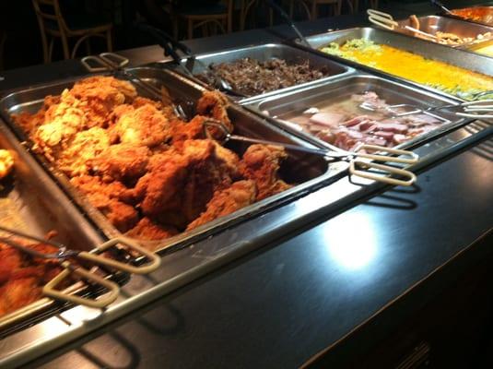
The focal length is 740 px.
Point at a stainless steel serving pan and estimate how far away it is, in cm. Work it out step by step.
Pixel: (346, 92)
Edge pixels: (246, 103), (469, 120)
Size in pixels = √((469 − 246)² + (120 − 103)²) = 224 px
Real size ≈ 37.9 cm
Depth = focal length × real size / size in pixels = 740 × 37.9 / 224 = 125.2 cm
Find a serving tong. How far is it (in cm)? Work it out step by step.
Pixel: (342, 155)
Edge pixels: (204, 127), (414, 173)
Size in pixels = √((414 − 204)² + (173 − 127)²) = 215 px
Real size ≈ 27.6 cm
Depth = focal length × real size / size in pixels = 740 × 27.6 / 215 = 95.0 cm
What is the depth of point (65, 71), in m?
1.201
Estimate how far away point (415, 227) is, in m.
0.873
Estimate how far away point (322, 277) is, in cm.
79.7
